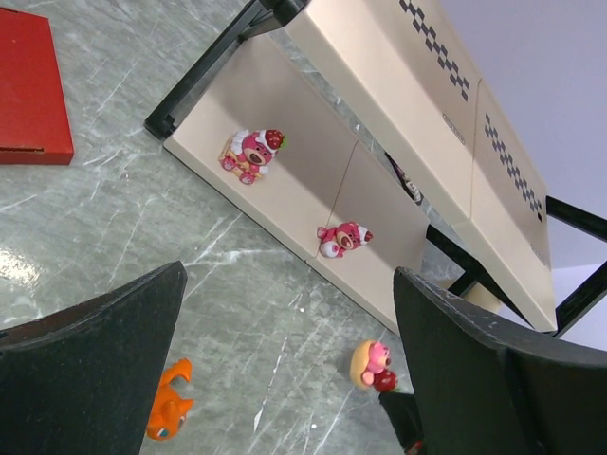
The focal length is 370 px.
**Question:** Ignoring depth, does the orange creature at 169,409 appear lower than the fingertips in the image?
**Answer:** Yes.

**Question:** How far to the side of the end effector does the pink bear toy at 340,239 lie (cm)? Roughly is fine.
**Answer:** 5 centimetres right.

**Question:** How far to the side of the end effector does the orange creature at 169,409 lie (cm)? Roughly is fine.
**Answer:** 10 centimetres left.

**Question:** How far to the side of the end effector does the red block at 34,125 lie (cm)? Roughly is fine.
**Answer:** 22 centimetres left.

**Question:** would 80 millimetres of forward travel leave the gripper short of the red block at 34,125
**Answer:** Yes.

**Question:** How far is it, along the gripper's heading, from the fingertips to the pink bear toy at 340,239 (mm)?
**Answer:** Approximately 214 millimetres.

